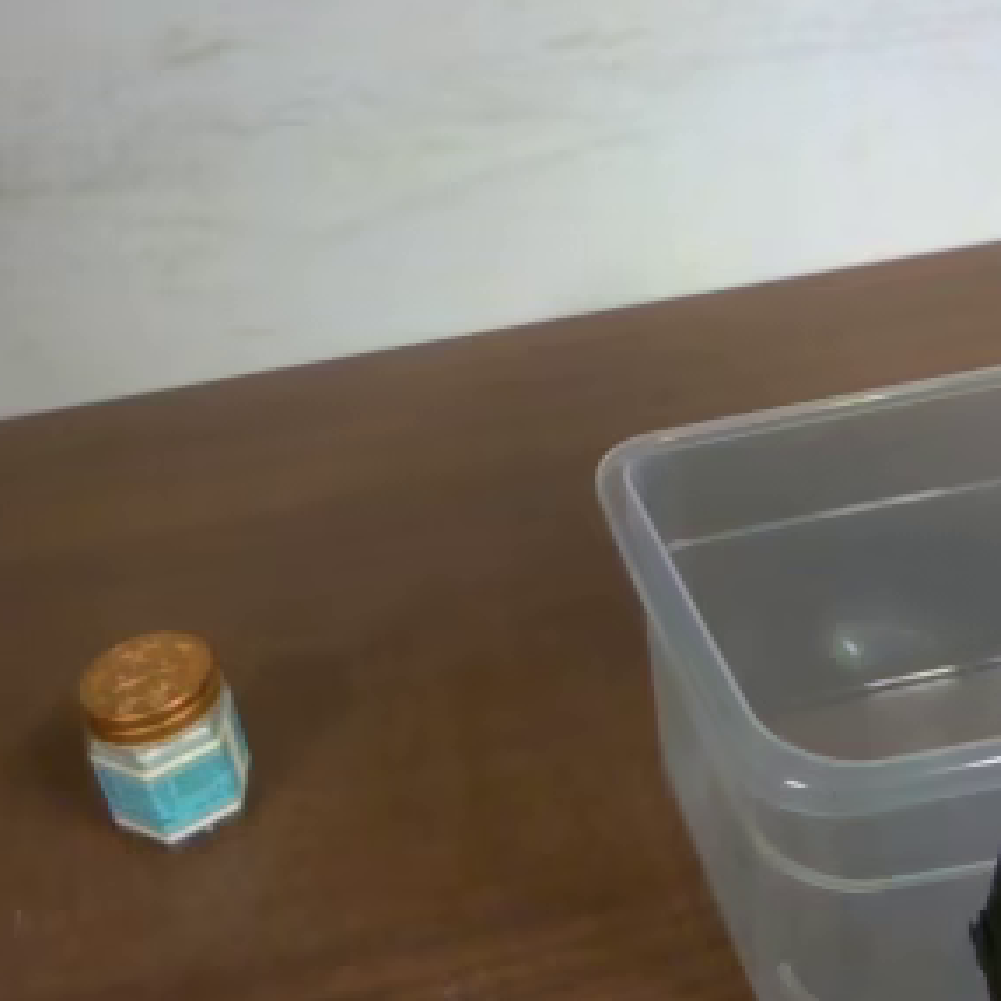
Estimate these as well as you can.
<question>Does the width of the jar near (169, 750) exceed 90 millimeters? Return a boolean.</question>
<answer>False</answer>
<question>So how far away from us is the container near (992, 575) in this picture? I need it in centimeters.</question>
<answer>Looks like 33 centimeters.</answer>
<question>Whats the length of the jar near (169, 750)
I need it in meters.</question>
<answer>I make the jar near (169, 750) about 0.06 meters.</answer>
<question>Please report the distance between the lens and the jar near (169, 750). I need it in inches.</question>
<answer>It's 12 inches away.</answer>
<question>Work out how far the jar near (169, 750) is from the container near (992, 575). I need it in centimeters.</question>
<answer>Roughly 24 centimeters in a straight line.</answer>
